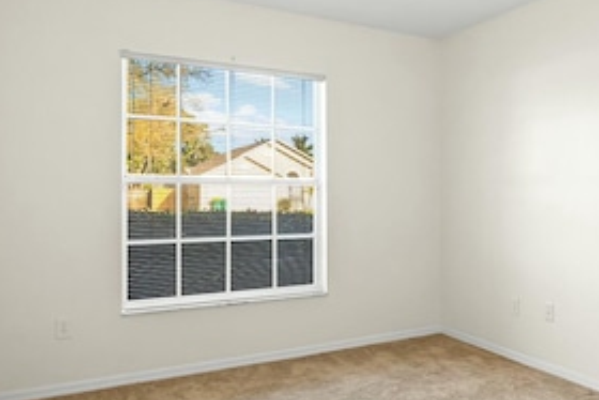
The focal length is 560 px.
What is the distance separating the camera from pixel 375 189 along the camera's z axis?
4582 millimetres

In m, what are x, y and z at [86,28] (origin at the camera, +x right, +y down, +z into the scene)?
(-1.29, -1.08, 3.76)

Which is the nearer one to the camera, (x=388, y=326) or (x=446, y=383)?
(x=446, y=383)

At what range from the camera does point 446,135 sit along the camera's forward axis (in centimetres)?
474

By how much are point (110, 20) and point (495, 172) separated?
2.89 metres

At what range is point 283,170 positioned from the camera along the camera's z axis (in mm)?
4459

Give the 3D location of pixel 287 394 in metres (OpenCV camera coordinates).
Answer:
(-0.03, 1.18, 3.57)

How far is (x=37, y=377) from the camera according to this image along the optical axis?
3.73 metres

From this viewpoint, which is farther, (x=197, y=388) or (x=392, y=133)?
(x=392, y=133)

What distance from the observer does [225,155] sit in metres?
4.28

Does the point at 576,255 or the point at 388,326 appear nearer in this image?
the point at 576,255

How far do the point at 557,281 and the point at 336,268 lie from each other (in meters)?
1.66

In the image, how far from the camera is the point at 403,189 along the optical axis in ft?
15.4

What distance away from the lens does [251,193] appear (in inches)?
172

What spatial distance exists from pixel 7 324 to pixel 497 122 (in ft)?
11.4

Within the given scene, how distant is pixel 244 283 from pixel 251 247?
0.27 m

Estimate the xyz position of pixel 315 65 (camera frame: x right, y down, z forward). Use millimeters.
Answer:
(157, -1046, 4345)

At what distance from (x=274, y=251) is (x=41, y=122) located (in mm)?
1761

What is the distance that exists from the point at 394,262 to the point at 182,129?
196cm

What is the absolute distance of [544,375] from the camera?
363 centimetres

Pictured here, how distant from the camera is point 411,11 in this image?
408 centimetres
